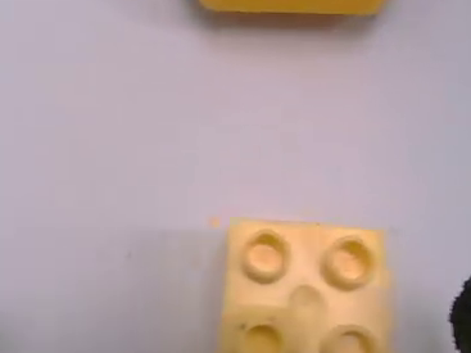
Does the block at (304, 330) appear on the right-hand side relative to the gripper? Write 1 for yes and 0 for no.

1

